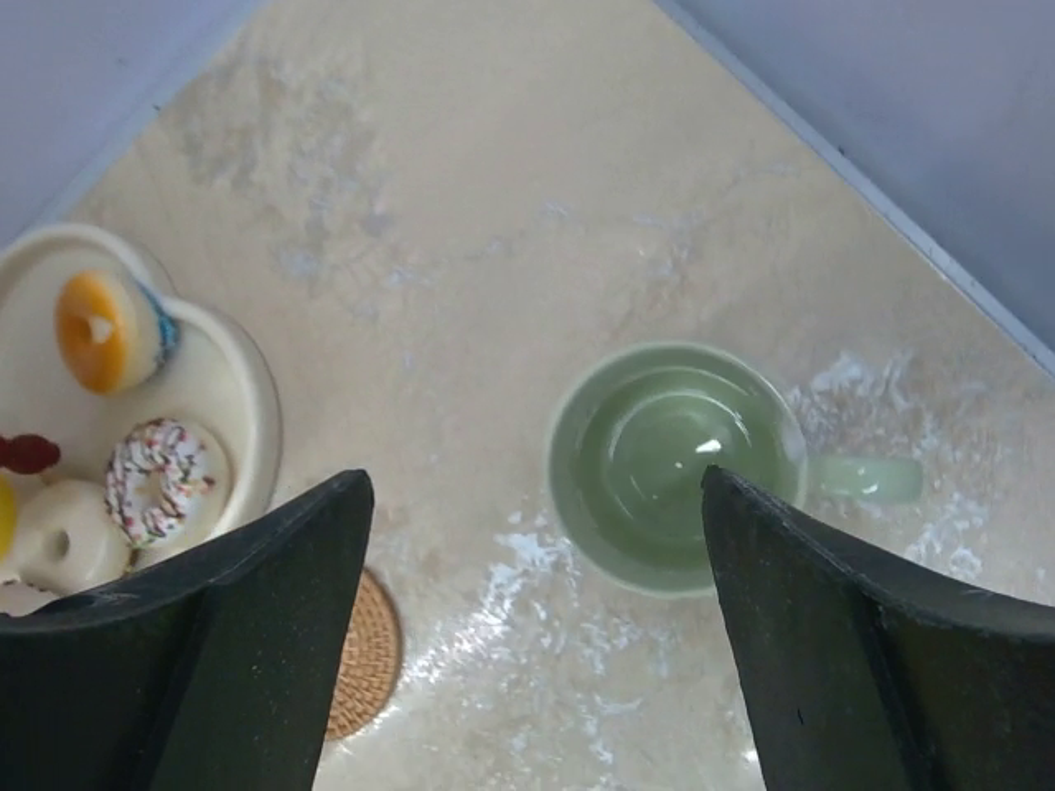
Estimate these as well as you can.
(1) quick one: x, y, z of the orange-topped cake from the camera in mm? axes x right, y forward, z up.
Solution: (-222, 335, 41)
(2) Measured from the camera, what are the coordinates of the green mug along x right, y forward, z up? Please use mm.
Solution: (62, 298, -27)
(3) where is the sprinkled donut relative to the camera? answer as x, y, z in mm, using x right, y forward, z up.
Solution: (-199, 336, -38)
